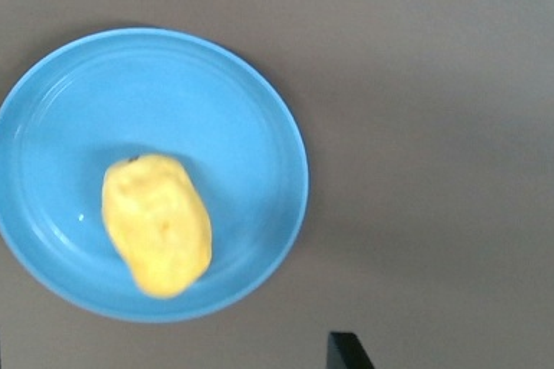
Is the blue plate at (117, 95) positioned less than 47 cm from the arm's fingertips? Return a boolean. true
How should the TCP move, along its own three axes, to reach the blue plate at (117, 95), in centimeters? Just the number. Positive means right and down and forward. -4.1, -6.6, 18.6
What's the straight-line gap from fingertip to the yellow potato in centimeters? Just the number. 15.9
